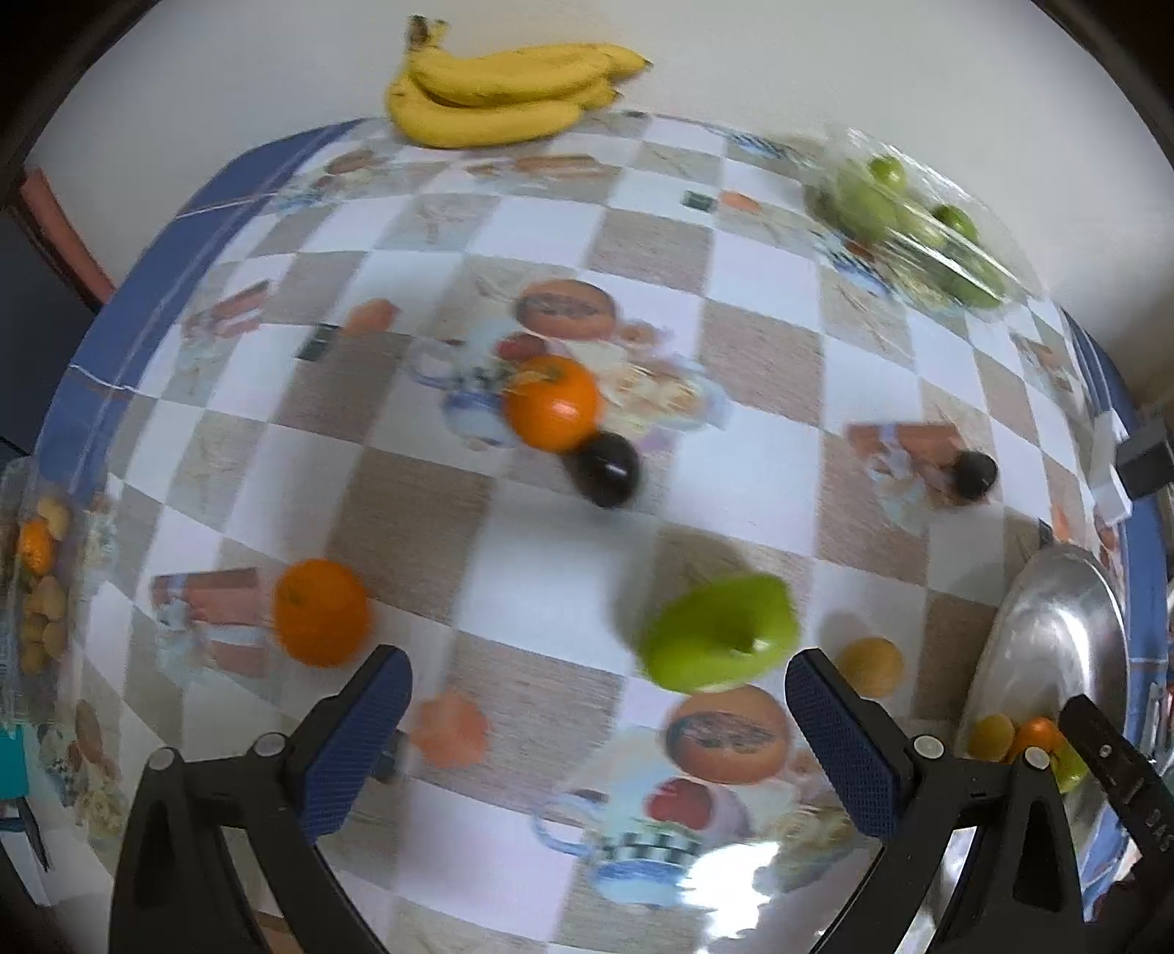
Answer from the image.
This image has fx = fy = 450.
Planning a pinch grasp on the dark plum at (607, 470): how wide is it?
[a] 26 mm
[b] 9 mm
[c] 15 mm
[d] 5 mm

[a]

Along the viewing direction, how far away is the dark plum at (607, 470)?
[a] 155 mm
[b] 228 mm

[a]

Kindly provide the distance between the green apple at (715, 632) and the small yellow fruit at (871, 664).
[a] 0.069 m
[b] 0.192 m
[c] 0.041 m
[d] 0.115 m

[a]

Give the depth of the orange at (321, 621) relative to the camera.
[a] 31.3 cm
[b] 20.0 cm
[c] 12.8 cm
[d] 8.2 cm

[c]

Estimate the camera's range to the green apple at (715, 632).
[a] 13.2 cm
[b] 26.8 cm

[a]

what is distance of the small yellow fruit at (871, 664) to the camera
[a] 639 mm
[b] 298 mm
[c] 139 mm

[c]

